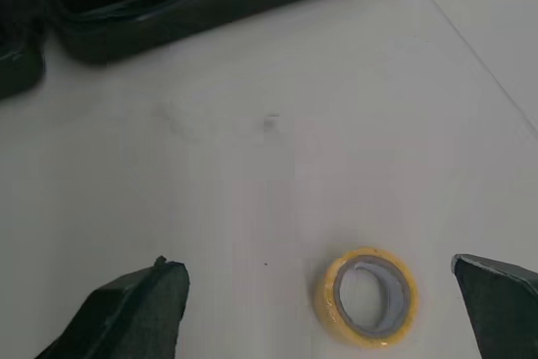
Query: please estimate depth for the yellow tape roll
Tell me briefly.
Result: Approximately 7.2 inches.
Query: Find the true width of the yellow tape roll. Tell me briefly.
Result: It's about 1.8 inches across.
